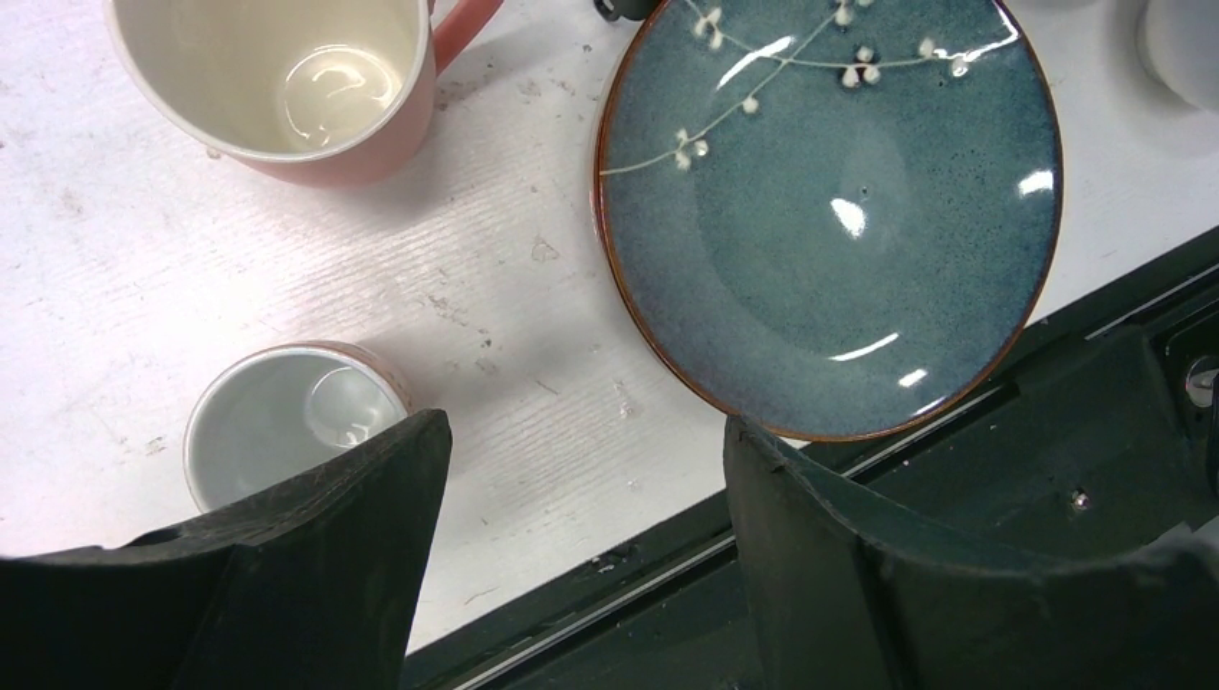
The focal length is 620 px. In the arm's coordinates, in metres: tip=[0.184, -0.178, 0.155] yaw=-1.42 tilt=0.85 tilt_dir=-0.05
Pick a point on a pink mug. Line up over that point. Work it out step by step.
Pink mug: pixel (288, 86)
Spot straight below the gripper: (527, 369)
Gap right in the image ≈ -0.101 m
Gap up in the image ≈ 0.122 m
Image right, in the arm's axes = (cos(yaw), sin(yaw)) = (cos(-1.42), sin(-1.42)) = (0.150, -0.989)
Image up, in the arm's axes = (-sin(yaw), cos(yaw)) = (0.989, 0.150)
Move = gap right × image right + gap up × image up = -0.101 × (0.150, -0.989) + 0.122 × (0.989, 0.150) = (0.106, 0.118) m
New position = tip + move = (0.184, -0.178) + (0.106, 0.118) = (0.290, -0.060) m
Length of the move = √(0.106² + 0.118²) = 0.159 m
Already lined up (within 0.02 m)? 0.159 ≥ 0.02, so no
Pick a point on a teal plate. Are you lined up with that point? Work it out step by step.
Teal plate: pixel (834, 201)
Spot straight below the gripper: (527, 369)
Gap right in the image ≈ 0.133 m
Gap up in the image ≈ 0.077 m
Image right, in the arm's axes = (cos(yaw), sin(yaw)) = (cos(-1.42), sin(-1.42)) = (0.150, -0.989)
Image up, in the arm's axes = (-sin(yaw), cos(yaw)) = (0.989, 0.150)
Move = gap right × image right + gap up × image up = 0.133 × (0.150, -0.989) + 0.077 × (0.989, 0.150) = (0.096, -0.120) m
New position = tip + move = (0.184, -0.178) + (0.096, -0.120) = (0.280, -0.298) m
Length of the move = √(0.096² + (-0.120)²) = 0.154 m
Lined up (within 0.02 m)? 0.154 ≥ 0.02, so no
